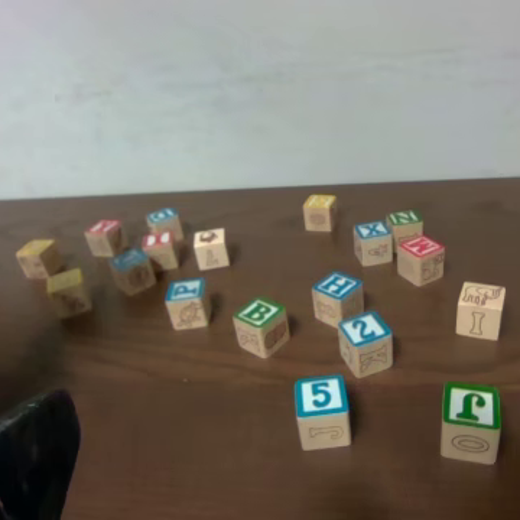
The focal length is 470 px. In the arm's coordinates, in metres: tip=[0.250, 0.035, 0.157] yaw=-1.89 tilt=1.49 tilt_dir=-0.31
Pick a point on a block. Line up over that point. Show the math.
Block: pixel (471, 421)
Where the gripper would land: below the image
Gap right in the image: about 0.073 m
Gap up in the image: about 0.110 m
Image right, in the arm's axes = (cos(yaw), sin(yaw)) = (cos(-1.89), sin(-1.89)) = (-0.314, -0.949)
Image up, in the arm's axes = (-sin(yaw), cos(yaw)) = (0.949, -0.314)
Move = gap right * image right + gap up * image up = 0.073 * (-0.314, -0.949) + 0.110 * (0.949, -0.314) = (0.081, -0.104) m
Goal = tip + move = (0.250, 0.035) + (0.081, -0.104) = (0.331, -0.069) m
Distance to move = sqrt(0.081^2 + (-0.104)^2) = 0.132 m
Lined up to begin with (within 0.02 m)? 0.132 >= 0.02, so no
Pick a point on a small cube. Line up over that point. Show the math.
Small cube: pixel (480, 302)
Where the gripper would land: below the image
Gap right in the image: about 0.109 m
Gap up in the image: about 0.210 m
Image right, in the arm's axes = (cos(yaw), sin(yaw)) = (cos(-1.89), sin(-1.89)) = (-0.314, -0.949)
Image up, in the arm's axes = (-sin(yaw), cos(yaw)) = (0.949, -0.314)
Move = gap right * image right + gap up * image up = 0.109 * (-0.314, -0.949) + 0.210 * (0.949, -0.314) = (0.165, -0.169) m
Goal = tip + move = (0.250, 0.035) + (0.165, -0.169) = (0.415, -0.134) m
Distance to move = sqrt(0.165^2 + (-0.169)^2) = 0.236 m
Lined up to begin with (within 0.02 m)? 0.236 >= 0.02, so no
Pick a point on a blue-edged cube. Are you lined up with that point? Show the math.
Blue-edged cube: pixel (340, 289)
Where the gripper would land: below the image
Gap right in the image: about 0.011 m
Gap up in the image: about 0.240 m
Image right, in the arm's axes = (cos(yaw), sin(yaw)) = (cos(-1.89), sin(-1.89)) = (-0.314, -0.949)
Image up, in the arm's axes = (-sin(yaw), cos(yaw)) = (0.949, -0.314)
Move = gap right * image right + gap up * image up = 0.011 * (-0.314, -0.949) + 0.240 * (0.949, -0.314) = (0.224, -0.086) m
Goal = tip + move = (0.250, 0.035) + (0.224, -0.086) = (0.474, -0.051) m
Distance to move = sqrt(0.224^2 + (-0.086)^2) = 0.240 m
Lined up (within 0.02 m)? 0.240 >= 0.02, so no
